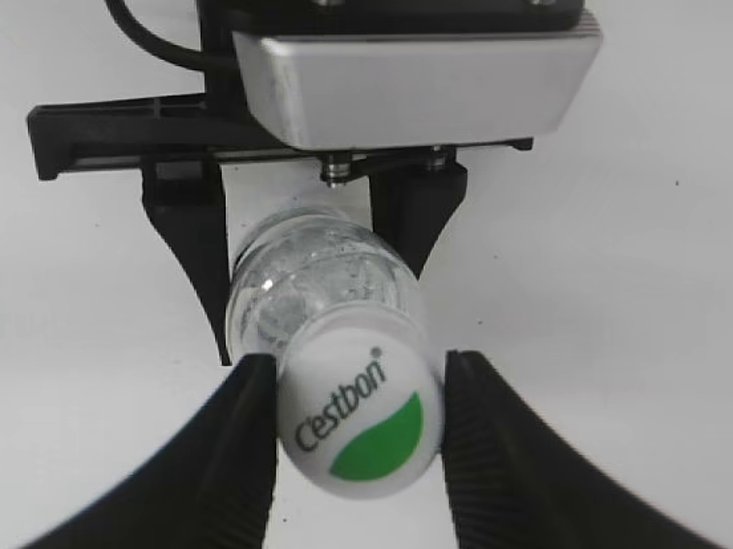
Q: For this image, determine the depth of pixel (47, 43). (Unit: millimeters)
A: The depth is 269 millimeters.
Q: Camera-wise, pixel (591, 138) or the white cap at (363, 428), which is closer?
A: That's the white cap at (363, 428).
Q: Depth of pixel (387, 28) from the viewer? (Unit: millimeters)
A: Looks like 124 millimeters.
Q: Which is farther out, pixel (655, 364) or pixel (409, 86)?
A: Pixel (655, 364), I'd say.
Q: Tell me the distance from the camera to pixel (543, 342). (Unit: millimeters)
A: That's 319 millimeters.
Q: Estimate the distance from the camera to pixel (150, 198). (Unit: millimeters)
A: Depth: 197 millimeters.
